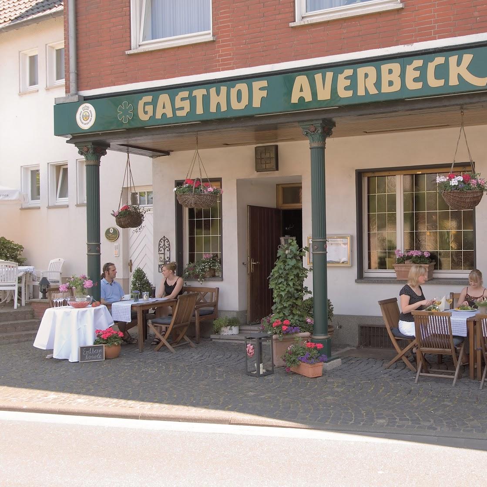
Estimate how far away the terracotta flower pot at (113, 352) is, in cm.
1011.7
